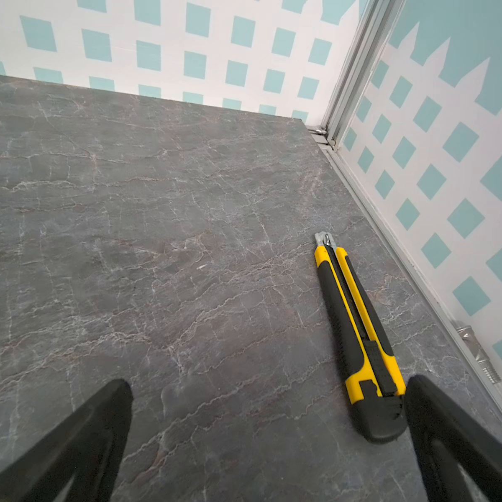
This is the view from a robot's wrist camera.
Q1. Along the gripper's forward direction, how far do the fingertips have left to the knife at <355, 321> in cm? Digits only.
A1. 10

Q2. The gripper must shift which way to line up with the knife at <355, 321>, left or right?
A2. right

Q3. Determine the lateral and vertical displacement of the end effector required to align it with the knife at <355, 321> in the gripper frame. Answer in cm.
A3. right: 7, down: 6

